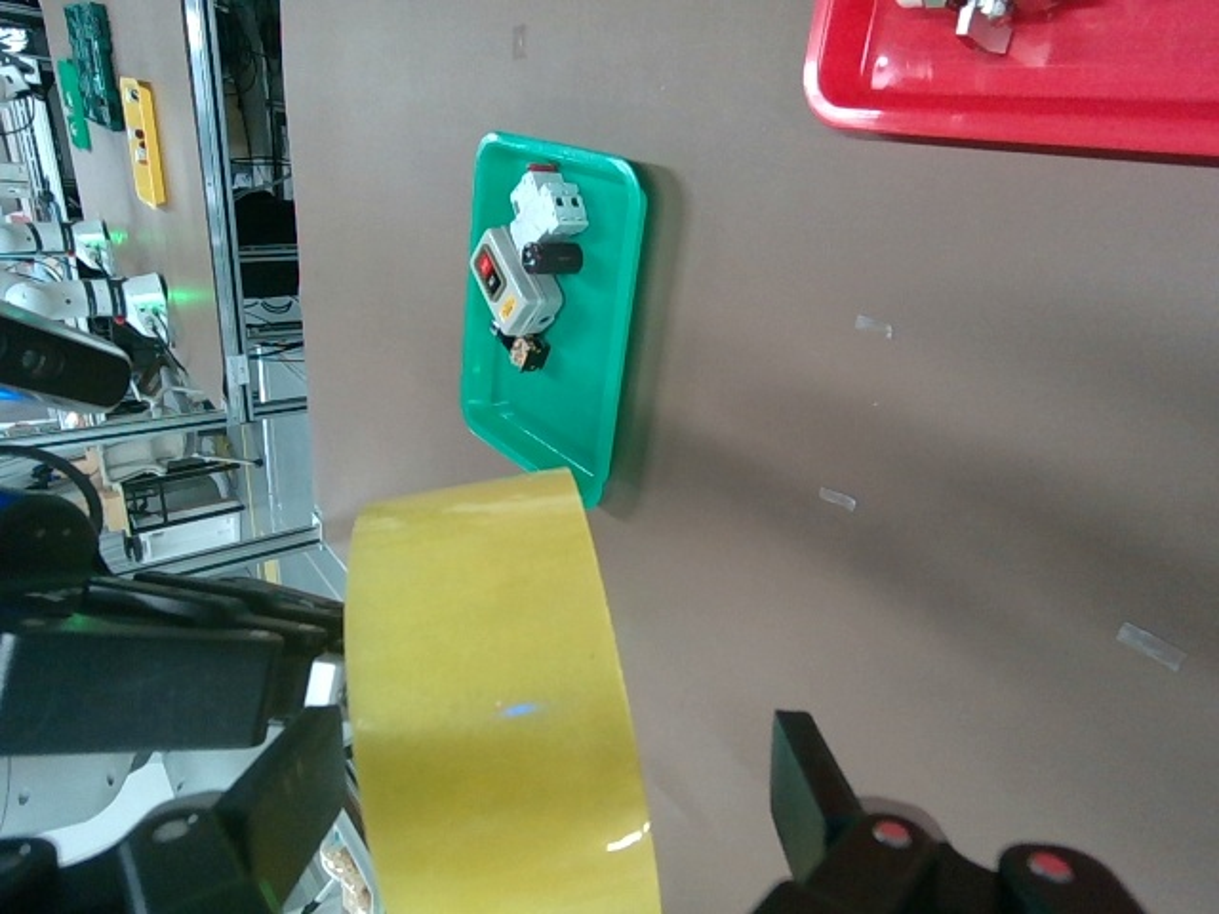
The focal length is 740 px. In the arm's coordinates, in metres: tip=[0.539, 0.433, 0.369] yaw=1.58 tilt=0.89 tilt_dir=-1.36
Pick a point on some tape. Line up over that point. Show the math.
Tape: pixel (498, 760)
Where the gripper would land: (565, 728)
Gap right in the picture ≈ 0.002 m
Gap up in the picture ≈ 0.002 m
Picture right, in the arm's axes = (cos(yaw), sin(yaw)) = (cos(1.58), sin(1.58)) = (-0.009, 1.000)
Picture up, in the arm's axes = (-sin(yaw), cos(yaw)) = (-1.000, -0.009)
Move = gap right × picture right + gap up × picture up = 0.002 × (-0.009, 1.000) + 0.002 × (-1.000, -0.009) = (-0.002, 0.002) m
Goal = tip + move = (0.539, 0.433) + (-0.002, 0.002) = (0.537, 0.435) m
Distance to move = √((-0.002)² + 0.002²) = 0.003 m
Lined up before moving (within 0.02 m)? 0.003 < 0.02, so yes
